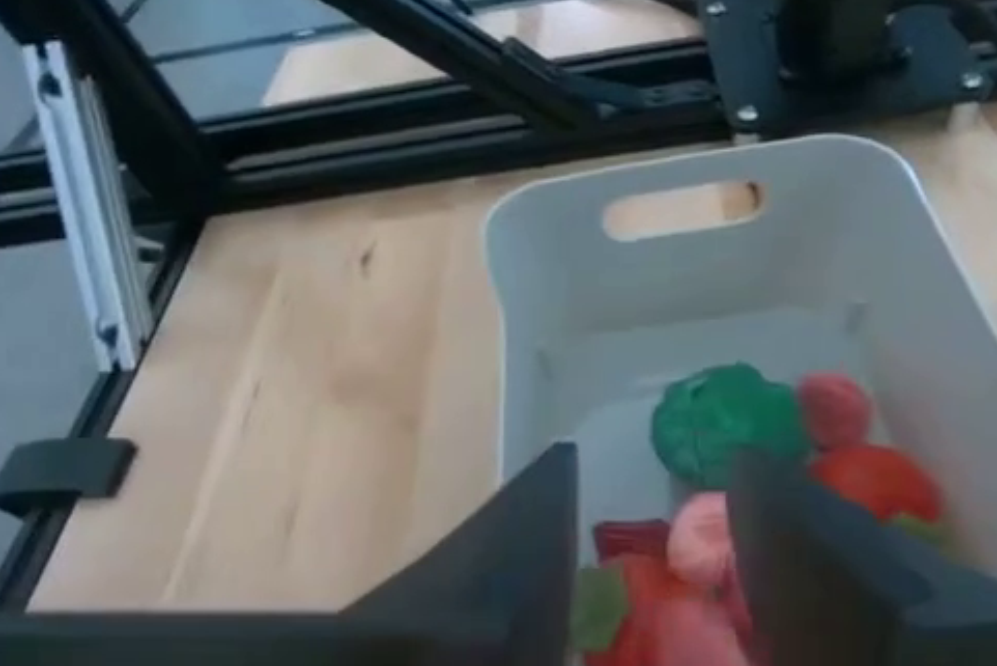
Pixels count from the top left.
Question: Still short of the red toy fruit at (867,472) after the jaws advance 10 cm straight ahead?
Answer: No.

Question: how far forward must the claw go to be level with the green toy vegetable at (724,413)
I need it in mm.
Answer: 87 mm.

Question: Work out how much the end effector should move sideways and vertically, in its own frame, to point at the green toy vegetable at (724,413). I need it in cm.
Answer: Right by 2.7 cm, then down by 3.4 cm.

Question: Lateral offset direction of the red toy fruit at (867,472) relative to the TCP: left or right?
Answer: Right.

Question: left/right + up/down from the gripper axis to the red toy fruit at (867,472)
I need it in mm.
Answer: Right by 69 mm, then down by 49 mm.

